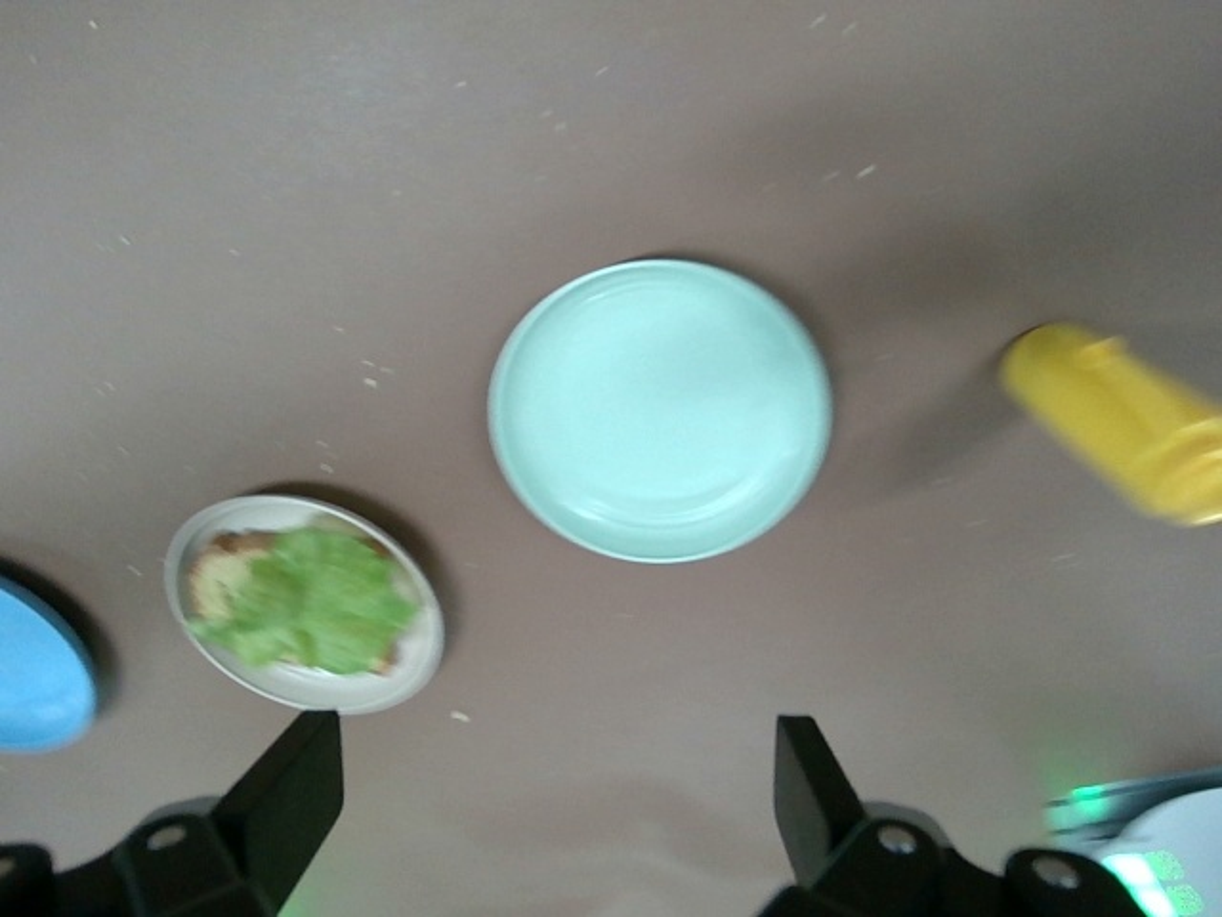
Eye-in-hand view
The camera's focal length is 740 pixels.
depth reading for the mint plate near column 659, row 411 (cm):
46
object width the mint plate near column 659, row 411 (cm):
21
